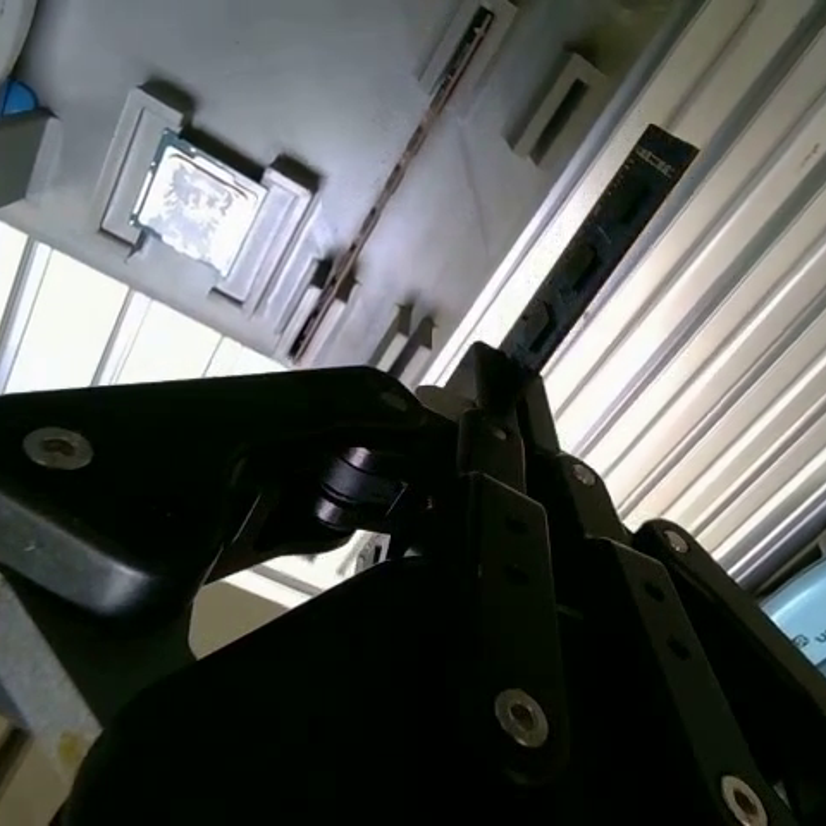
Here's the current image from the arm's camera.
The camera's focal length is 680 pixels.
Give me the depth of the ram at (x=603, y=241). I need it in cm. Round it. 13 centimetres.
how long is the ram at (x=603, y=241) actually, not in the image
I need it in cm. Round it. 6 centimetres.
